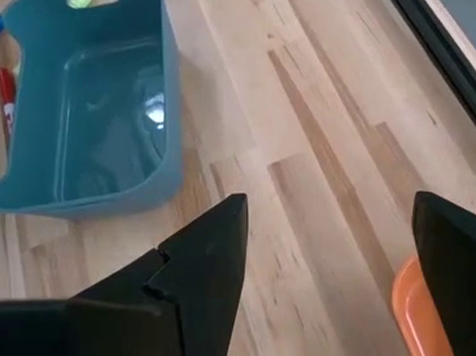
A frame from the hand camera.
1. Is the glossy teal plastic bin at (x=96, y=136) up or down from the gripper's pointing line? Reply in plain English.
You'd move down.
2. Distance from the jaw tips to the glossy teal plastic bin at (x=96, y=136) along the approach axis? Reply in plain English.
About 0.274 m along the axis.
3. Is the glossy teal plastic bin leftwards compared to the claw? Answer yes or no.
yes
